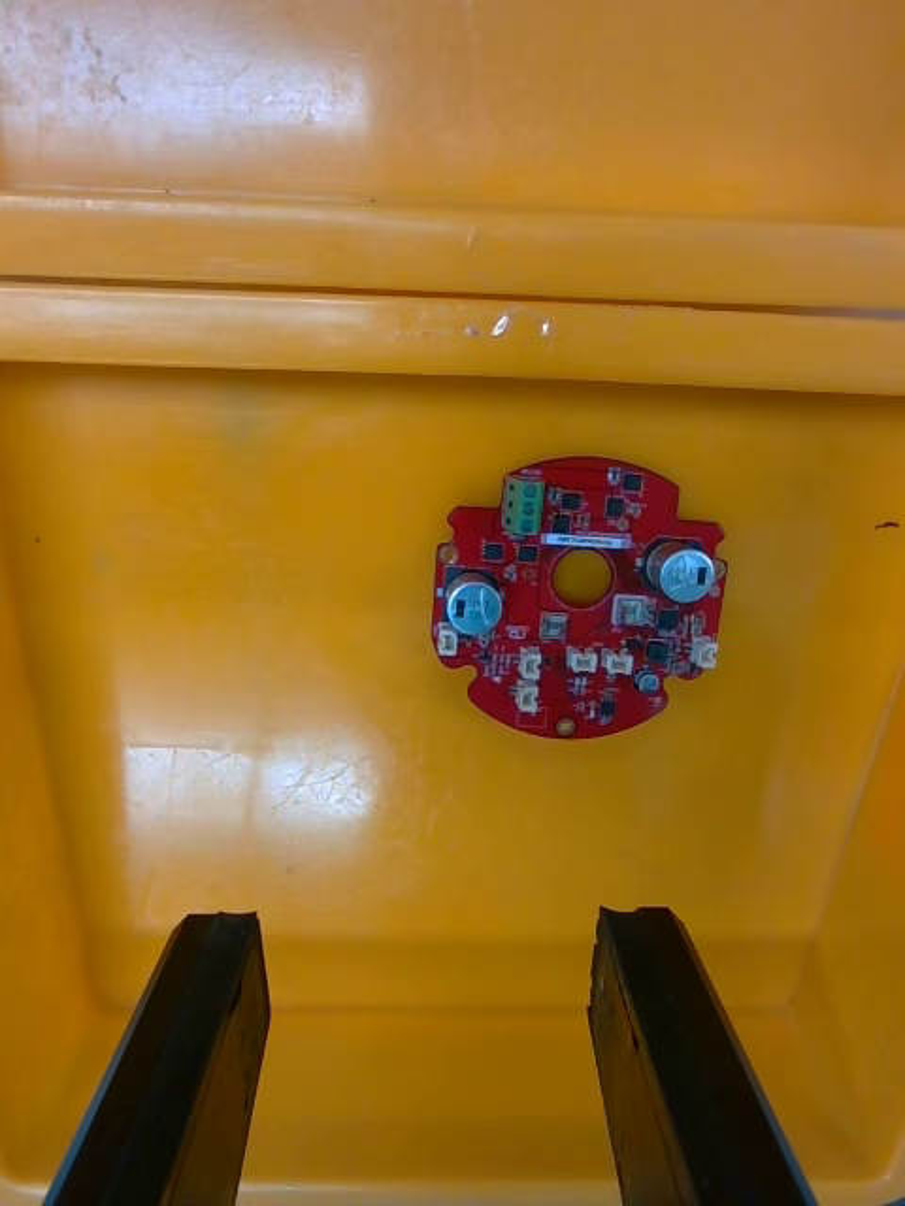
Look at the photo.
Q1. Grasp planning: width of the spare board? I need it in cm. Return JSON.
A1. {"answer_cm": 9.0}

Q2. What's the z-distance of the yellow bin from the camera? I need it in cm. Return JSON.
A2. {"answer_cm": 14.3}

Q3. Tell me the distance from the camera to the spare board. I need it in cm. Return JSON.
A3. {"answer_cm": 23.5}

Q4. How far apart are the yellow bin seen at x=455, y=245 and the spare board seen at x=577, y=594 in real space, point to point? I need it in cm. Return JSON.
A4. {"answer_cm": 12.2}

